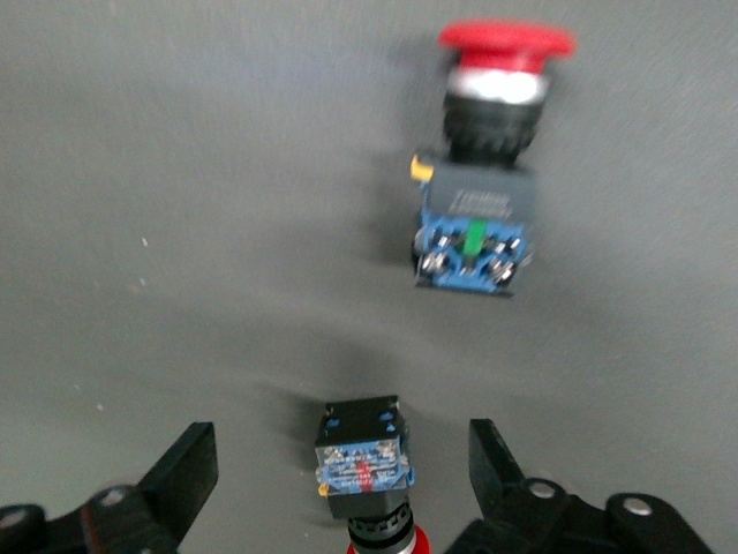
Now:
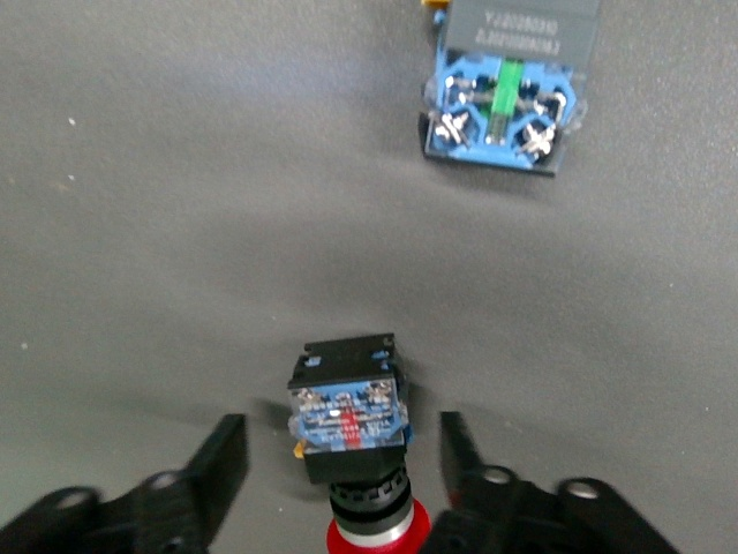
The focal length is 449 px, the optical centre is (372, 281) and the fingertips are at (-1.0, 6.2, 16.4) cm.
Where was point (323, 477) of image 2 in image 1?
[343, 513]
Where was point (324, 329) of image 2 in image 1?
[341, 393]
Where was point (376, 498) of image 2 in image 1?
[385, 529]
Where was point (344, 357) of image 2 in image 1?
[357, 419]
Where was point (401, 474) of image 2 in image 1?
[405, 509]
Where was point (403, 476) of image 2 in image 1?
[406, 510]
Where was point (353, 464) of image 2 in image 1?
[366, 503]
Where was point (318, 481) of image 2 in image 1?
[339, 517]
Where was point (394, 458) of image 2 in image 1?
[399, 497]
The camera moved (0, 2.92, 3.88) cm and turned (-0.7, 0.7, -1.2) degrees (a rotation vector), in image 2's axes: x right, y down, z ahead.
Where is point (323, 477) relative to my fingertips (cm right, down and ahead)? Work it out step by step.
Same point in image 1: (343, 513)
Lens distortion: small
Without the rotation = (343, 513) rotated by (0.7, -0.7, 1.2) degrees = (333, 506)
Parallax in y = 506 − 477 = 29 px
Pixels from centre = 506 − 281 = 225 px
Depth = (focal length × move down − pixels from centre × move ahead) / parallax = (449 × 2.92 − 225 × 3.88) / 29 = (1311.08 − 873) / 29 = 438.08 / 29 = 15.1 cm
Right of the camera = (x − centre x) × depth / focal length = (323 − 372) × 15.1 / 449 = -1.6 cm
Down from the camera = (y − centre y) × depth / focal length = (477 − 281) × 15.1 / 449 = 6.6 cm
Offset = (right, down, depth) − fingertips = (-1.6, 6.6, 15.1) − (-1.0, 6.2, 16.4) = (-0.6, 0.4, -1.3) cm
Between the fingers? yes
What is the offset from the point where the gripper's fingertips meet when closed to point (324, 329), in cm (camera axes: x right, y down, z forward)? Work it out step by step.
Same point in image 1: (341, 393)
Lens distortion: small
Without the rotation = (341, 393) rotated by (0.7, -0.7, 1.2) degrees = (333, 387)
Parallax in y = 387 − 329 = 58 px
Pixels from centre = 387 − 281 = 106 px
Depth = (focal length × move down − pixels from centre × move ahead) / parallax = (449 × 2.92 − 106 × 3.88) / 58 = (1311.08 − 411.28) / 58 = 899.8 / 58 = 15.5 cm
Right of the camera = (x − centre x) × depth / focal length = (324 − 372) × 15.5 / 449 = -1.7 cm
Down from the camera = (y − centre y) × depth / focal length = (329 − 281) × 15.5 / 449 = 1.7 cm
Offset = (right, down, depth) − fingertips = (-1.7, 1.7, 15.5) − (-1.0, 6.2, 16.4) = (-0.7, -4.5, -0.9) cm
Between the fingers? no
